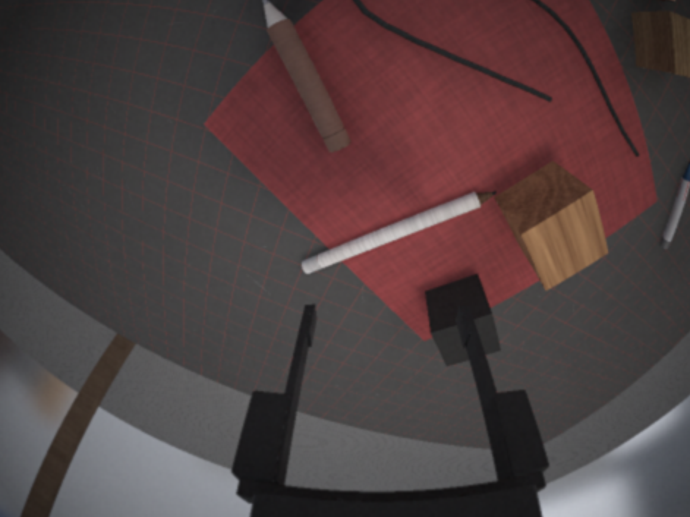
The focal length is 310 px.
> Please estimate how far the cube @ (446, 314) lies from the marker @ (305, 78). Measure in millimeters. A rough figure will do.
179 millimeters.
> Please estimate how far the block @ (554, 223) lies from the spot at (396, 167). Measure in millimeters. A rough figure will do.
101 millimeters.
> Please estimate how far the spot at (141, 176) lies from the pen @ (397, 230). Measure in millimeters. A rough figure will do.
208 millimeters.
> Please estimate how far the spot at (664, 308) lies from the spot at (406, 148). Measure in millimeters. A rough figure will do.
371 millimeters.
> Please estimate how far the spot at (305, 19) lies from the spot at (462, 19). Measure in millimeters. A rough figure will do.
89 millimeters.
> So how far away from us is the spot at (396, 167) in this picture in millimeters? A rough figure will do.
187 millimeters.
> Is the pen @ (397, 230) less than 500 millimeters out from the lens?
Yes.
